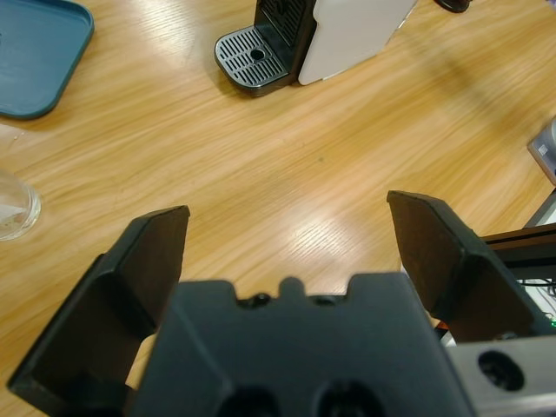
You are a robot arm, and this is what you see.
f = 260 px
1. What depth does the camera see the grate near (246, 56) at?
33.7 centimetres
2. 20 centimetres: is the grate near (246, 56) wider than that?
no
